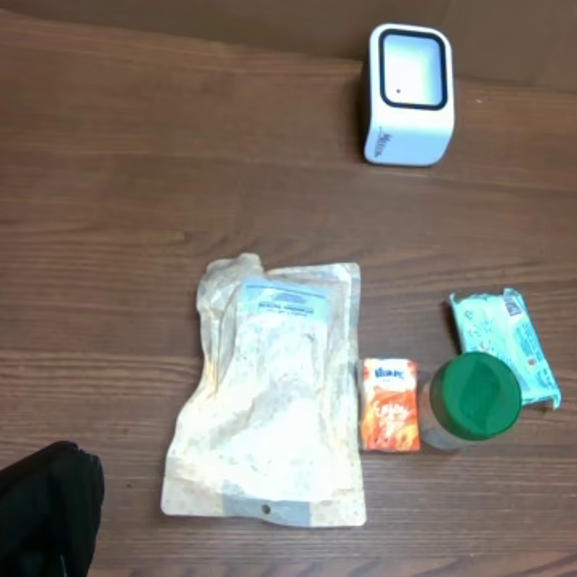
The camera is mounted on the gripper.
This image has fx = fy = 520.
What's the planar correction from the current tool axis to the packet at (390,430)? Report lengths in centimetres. Aligning the claw with the packet at (390,430) in the gripper's own frame takes 4 cm right and 22 cm down.
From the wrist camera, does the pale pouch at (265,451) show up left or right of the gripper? From the hand's current position, the pale pouch at (265,451) is to the left.
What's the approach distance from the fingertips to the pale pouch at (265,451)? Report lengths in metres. Looking down the gripper's axis, the fingertips are behind the pale pouch at (265,451) by 0.24 m.
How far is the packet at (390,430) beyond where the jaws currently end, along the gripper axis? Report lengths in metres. To be level with the packet at (390,430), the gripper must still advance 0.26 m.
